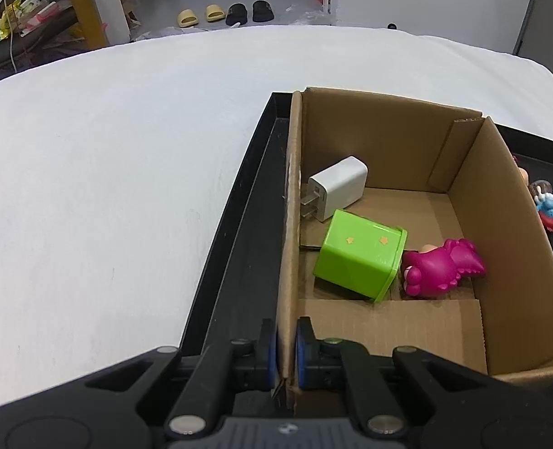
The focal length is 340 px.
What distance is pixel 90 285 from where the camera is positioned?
0.236 meters

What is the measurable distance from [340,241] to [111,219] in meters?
0.201

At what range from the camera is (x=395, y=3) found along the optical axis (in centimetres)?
110.1

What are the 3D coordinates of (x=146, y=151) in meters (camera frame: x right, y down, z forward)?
(-0.132, -0.076, 0.322)

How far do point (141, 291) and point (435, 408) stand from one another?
0.219 meters

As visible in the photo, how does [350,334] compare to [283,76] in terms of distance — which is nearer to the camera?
[350,334]

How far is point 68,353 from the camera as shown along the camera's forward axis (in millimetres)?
203

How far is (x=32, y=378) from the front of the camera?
0.190 metres

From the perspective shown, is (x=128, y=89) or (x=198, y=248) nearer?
(x=198, y=248)

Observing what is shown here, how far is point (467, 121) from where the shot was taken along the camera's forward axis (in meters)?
0.203

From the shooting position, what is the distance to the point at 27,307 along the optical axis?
0.226m

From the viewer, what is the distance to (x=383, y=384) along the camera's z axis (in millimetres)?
70

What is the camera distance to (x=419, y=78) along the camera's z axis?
1.264 ft

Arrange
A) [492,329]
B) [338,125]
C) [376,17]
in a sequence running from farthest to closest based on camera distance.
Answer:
[376,17] > [338,125] > [492,329]

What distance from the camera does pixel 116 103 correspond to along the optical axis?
38.8 cm

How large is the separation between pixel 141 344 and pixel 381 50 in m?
0.472

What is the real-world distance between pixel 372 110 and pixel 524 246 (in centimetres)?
13.0

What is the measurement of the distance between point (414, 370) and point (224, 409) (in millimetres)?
48

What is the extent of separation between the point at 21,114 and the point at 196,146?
37.9cm

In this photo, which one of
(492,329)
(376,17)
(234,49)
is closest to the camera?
(492,329)

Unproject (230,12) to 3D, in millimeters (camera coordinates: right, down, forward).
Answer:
(-228, -1036, 1413)

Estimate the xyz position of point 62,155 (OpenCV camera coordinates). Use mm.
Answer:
(-252, -86, 338)

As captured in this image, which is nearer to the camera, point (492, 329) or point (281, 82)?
point (492, 329)
